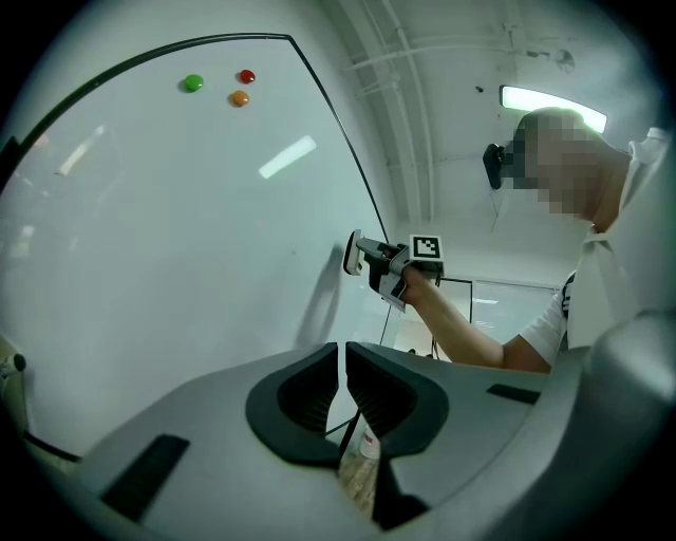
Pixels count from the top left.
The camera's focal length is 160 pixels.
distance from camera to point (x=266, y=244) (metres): 0.249
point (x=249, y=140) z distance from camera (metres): 0.194
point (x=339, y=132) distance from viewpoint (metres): 0.390
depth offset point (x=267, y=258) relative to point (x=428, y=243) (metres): -0.047
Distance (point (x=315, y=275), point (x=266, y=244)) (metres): 0.138
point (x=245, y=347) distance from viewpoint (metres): 0.220
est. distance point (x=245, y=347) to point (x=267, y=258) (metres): 0.151
